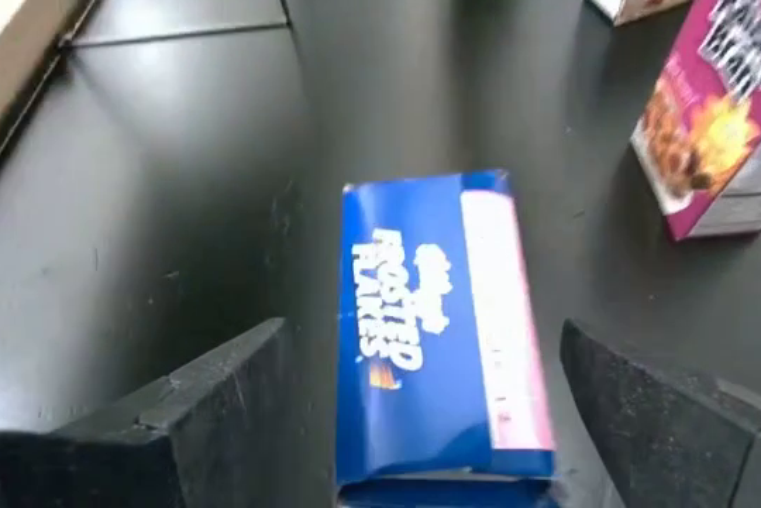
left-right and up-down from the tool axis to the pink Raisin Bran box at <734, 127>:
12.5 cm to the right and 4.3 cm up.
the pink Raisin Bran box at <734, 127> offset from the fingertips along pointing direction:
8.6 cm.
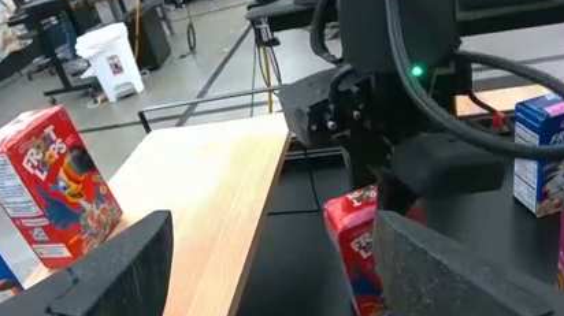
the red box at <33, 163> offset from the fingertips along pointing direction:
21.4 cm.
